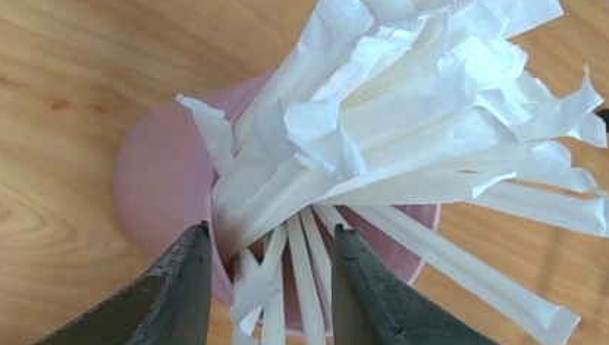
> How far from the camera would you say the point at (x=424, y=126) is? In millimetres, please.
It's about 190 millimetres away.
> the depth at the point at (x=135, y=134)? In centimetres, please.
Estimated at 34.9 centimetres.
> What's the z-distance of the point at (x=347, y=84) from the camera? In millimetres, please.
That's 171 millimetres.
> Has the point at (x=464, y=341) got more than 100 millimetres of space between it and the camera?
no
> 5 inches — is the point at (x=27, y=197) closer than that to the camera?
no
